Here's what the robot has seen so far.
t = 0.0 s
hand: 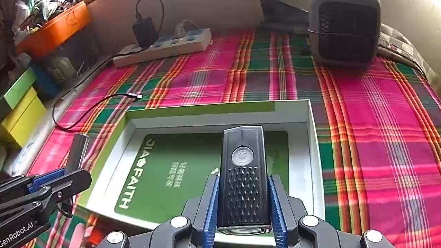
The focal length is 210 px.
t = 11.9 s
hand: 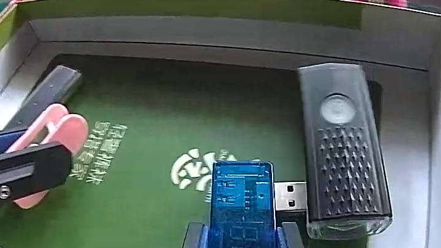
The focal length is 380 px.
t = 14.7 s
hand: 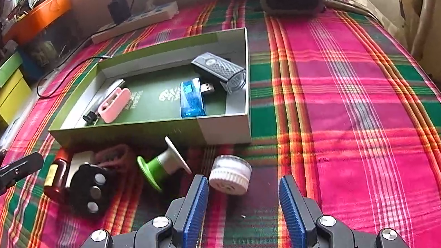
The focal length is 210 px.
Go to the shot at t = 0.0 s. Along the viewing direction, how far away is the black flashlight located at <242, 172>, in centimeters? 11.5
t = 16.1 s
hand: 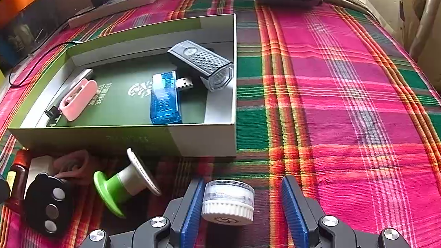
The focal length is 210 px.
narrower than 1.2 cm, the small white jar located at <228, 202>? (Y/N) N
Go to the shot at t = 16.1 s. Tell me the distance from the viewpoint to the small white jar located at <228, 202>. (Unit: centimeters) 9.9
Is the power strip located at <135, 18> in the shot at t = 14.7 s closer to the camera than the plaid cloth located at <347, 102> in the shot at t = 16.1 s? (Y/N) N
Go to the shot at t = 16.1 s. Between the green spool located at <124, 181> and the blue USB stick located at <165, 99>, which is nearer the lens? green spool
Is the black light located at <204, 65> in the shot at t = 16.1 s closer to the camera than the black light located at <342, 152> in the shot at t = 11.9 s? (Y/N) N
